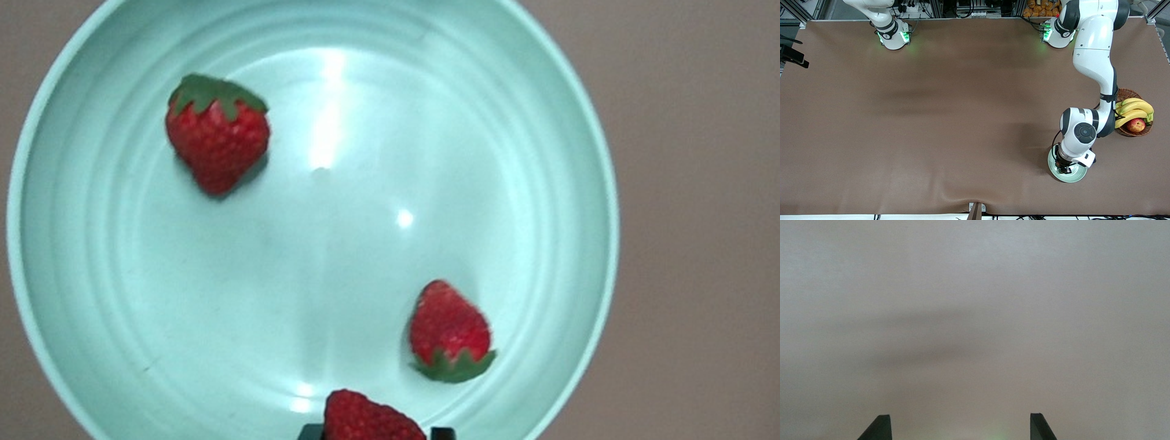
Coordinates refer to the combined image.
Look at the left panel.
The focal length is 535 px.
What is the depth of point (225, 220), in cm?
19.0
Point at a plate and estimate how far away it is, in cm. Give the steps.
Pixel: (134, 353)
Opposite edges: (7, 244), (614, 181)
Size in the image = sqrt((614 - 7)^2 + (244 - 181)^2) = 610 px
True size ≈ 19.7 cm
Distance = focal length * true size / size in the image = 535 * 19.7 / 610 = 17.3 cm
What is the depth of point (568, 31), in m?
0.21
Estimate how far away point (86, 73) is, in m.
0.16
